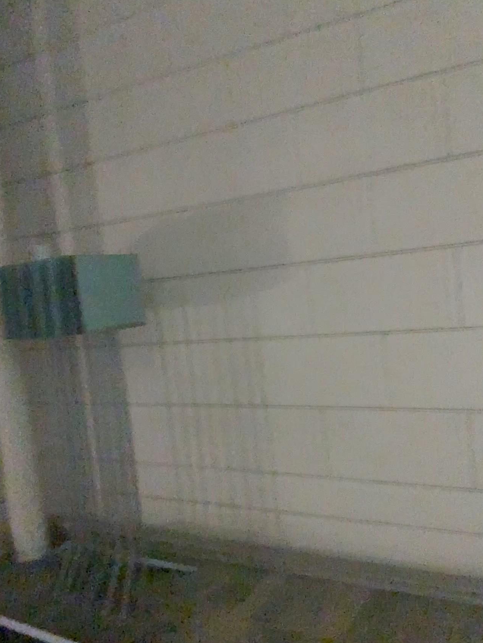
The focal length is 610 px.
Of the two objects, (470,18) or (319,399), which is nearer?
(470,18)

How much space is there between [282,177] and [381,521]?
1912 millimetres

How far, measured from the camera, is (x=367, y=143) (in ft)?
9.89

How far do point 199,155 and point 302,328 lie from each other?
118 centimetres

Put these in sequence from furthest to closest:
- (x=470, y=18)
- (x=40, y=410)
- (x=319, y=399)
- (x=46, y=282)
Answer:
(x=40, y=410)
(x=319, y=399)
(x=46, y=282)
(x=470, y=18)

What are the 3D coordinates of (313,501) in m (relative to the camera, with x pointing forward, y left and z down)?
(3.39, -0.40, 1.01)

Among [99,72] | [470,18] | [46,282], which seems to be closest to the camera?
[470,18]

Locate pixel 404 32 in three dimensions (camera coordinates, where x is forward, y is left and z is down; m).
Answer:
(2.86, -0.77, -1.37)

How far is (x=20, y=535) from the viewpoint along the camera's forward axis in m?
3.79

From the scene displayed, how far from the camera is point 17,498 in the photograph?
3.79 meters

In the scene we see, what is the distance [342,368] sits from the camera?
127 inches

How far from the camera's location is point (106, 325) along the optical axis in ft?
10.6

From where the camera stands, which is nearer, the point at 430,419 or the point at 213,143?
the point at 430,419

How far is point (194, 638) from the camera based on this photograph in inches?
107

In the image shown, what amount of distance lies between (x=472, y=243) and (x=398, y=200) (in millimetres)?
414

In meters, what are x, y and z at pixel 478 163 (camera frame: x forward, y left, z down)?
(2.76, -1.09, -0.72)

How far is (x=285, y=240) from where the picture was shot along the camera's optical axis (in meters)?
3.31

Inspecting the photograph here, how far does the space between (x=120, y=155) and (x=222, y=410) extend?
1.72 meters

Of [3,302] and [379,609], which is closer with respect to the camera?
[379,609]

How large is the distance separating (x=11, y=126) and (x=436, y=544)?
3799mm

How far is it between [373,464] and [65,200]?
2.61 meters

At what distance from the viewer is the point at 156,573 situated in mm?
3346

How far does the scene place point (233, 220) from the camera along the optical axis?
3.46m
